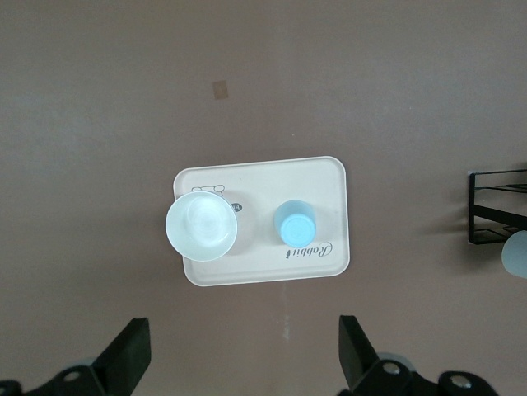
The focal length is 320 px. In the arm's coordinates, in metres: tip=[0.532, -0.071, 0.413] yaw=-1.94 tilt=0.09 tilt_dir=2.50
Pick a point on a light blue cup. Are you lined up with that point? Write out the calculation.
Light blue cup: at (295, 224)
Spot straight below the gripper: (265, 196)
Error right in the picture ~ 0.047 m
Error up in the picture ~ -0.030 m
Picture right, in the arm's axes = (cos(yaw), sin(yaw)) = (cos(-1.94), sin(-1.94)) = (-0.361, -0.933)
Picture up, in the arm's axes = (-sin(yaw), cos(yaw)) = (0.933, -0.361)
Move = error right * picture right + error up * picture up = 0.047 * (-0.361, -0.933) + (-0.030) * (0.933, -0.361) = (-0.045, -0.033) m
Target = tip + move = (0.532, -0.071) + (-0.045, -0.033) = (0.487, -0.104) m
Distance to move = sqrt((-0.045)**2 + (-0.033)**2) = 0.056 m
Lined up (within 0.02 m)? 0.056 >= 0.02, so no
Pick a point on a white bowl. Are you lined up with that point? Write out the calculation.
White bowl: at (202, 224)
Spot straight below the gripper: (265, 196)
Error right in the picture ~ -0.112 m
Error up in the picture ~ -0.046 m
Picture right, in the arm's axes = (cos(yaw), sin(yaw)) = (cos(-1.94), sin(-1.94)) = (-0.361, -0.933)
Picture up, in the arm's axes = (-sin(yaw), cos(yaw)) = (0.933, -0.361)
Move = error right * picture right + error up * picture up = -0.112 * (-0.361, -0.933) + (-0.046) * (0.933, -0.361) = (-0.002, 0.121) m
Target = tip + move = (0.532, -0.071) + (-0.002, 0.121) = (0.530, 0.050) m
Distance to move = sqrt((-0.002)**2 + 0.121**2) = 0.121 m
Lined up (within 0.02 m)? 0.121 >= 0.02, so no
